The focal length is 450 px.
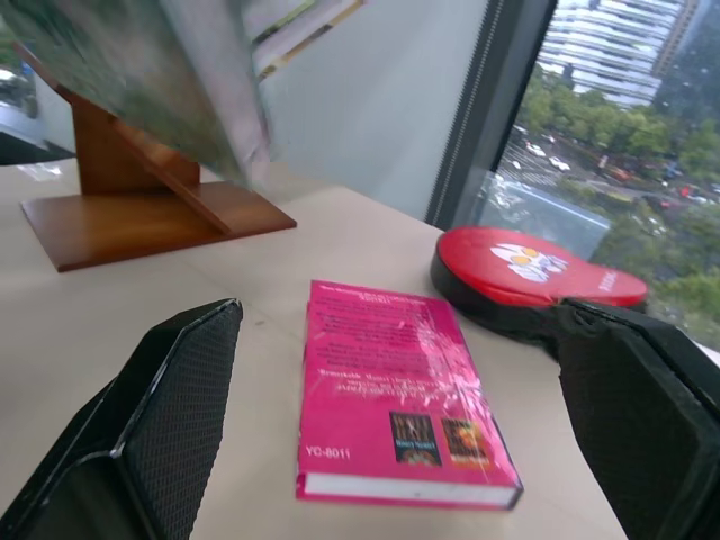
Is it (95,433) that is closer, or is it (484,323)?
(95,433)

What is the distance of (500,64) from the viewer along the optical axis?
2.677ft

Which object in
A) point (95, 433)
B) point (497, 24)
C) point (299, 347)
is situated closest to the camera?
point (95, 433)

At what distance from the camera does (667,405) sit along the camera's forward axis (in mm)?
64

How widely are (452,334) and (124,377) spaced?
1.188ft

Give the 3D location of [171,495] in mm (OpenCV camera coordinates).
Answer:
(-28, 34, 67)

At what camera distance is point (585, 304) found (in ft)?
0.296

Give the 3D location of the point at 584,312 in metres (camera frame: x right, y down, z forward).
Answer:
(0.046, 0.009, 0.089)

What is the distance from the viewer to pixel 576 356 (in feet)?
0.293

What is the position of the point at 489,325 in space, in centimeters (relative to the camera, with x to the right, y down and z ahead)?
(13.9, 5.7, 45.4)

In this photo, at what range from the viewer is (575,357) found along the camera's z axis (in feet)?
0.295

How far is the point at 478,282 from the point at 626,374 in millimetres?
378

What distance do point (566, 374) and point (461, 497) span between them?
0.207 m

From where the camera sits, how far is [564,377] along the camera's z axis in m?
0.094

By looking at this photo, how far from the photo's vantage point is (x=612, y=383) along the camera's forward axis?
7.7 cm

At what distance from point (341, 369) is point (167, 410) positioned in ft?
0.881

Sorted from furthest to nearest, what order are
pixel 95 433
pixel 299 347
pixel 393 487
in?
pixel 299 347
pixel 393 487
pixel 95 433

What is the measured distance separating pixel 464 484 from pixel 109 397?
0.806ft

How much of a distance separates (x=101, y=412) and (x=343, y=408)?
24.6 centimetres

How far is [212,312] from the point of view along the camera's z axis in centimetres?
8.7

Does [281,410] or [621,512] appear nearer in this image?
[621,512]

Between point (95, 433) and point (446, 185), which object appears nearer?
point (95, 433)

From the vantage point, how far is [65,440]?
58 millimetres
